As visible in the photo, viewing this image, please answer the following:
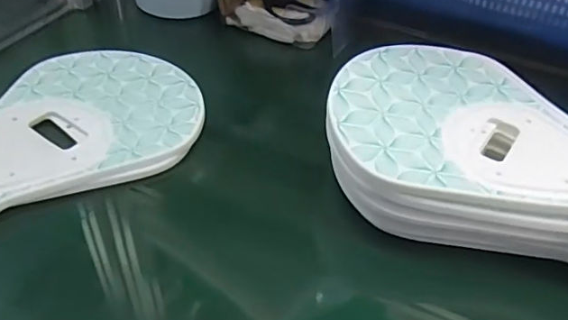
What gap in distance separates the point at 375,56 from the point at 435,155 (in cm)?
11.2

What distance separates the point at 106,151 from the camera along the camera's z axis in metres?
0.42

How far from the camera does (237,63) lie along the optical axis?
649 mm

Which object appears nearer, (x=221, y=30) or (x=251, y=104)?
(x=221, y=30)

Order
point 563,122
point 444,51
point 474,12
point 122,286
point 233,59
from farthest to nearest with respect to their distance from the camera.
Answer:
1. point 122,286
2. point 233,59
3. point 474,12
4. point 444,51
5. point 563,122

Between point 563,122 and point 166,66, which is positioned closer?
point 563,122

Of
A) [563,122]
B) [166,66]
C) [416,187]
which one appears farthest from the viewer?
[166,66]

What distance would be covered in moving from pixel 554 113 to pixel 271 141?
568 mm

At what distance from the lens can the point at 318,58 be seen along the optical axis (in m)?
0.56

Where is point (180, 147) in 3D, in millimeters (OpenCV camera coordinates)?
(-83, -10, 427)

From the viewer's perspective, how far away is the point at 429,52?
0.44m

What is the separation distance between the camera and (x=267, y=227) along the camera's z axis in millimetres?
931

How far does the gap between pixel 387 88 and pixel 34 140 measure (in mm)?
279

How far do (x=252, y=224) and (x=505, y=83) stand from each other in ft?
1.89

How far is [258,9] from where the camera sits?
0.57 metres

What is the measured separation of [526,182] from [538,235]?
3.6cm

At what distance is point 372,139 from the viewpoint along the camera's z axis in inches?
14.14

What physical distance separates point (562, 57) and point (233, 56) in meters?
0.37

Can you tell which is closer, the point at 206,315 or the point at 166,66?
the point at 166,66

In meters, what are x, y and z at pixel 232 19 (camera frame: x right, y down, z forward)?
(-0.057, -0.154, 0.579)

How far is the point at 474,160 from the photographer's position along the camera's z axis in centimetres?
35.6

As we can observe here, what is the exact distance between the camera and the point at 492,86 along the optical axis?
1.370ft

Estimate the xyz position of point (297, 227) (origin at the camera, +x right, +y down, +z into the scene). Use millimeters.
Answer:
(24, 121, 949)
